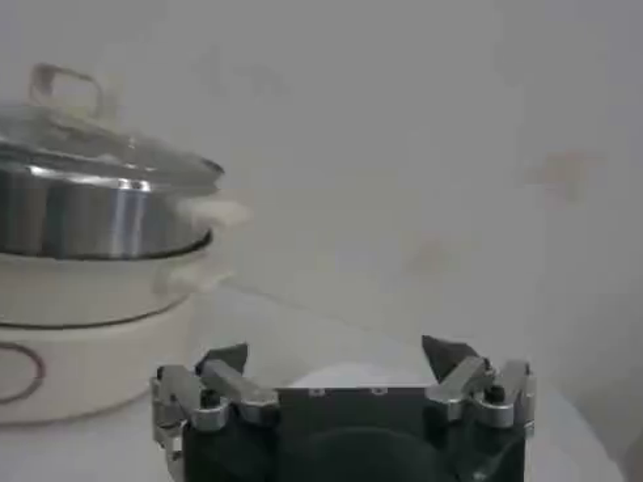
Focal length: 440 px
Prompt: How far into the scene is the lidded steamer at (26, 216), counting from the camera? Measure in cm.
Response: 29.1 centimeters

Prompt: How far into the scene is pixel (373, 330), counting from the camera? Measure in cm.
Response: 71.3 centimeters

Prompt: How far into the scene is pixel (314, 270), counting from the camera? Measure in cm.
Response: 71.4 centimeters

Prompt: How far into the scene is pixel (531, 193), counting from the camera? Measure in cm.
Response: 63.7 centimeters

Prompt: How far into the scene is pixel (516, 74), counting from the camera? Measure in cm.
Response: 61.2 centimeters

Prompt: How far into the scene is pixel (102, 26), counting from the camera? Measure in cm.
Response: 73.8 centimeters

